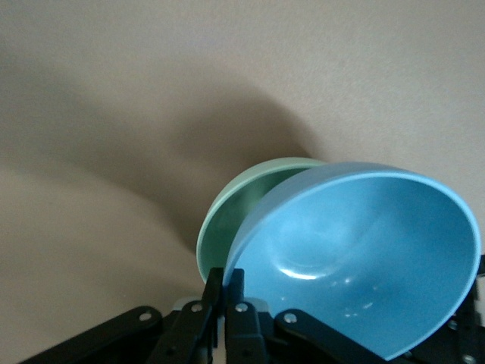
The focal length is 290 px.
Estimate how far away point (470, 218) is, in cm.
13.7
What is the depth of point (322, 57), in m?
0.200
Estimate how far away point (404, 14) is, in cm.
19.3
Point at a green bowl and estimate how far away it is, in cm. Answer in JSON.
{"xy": [213, 250], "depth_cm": 20.4}
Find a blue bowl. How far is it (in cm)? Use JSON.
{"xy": [369, 246], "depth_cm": 19.0}
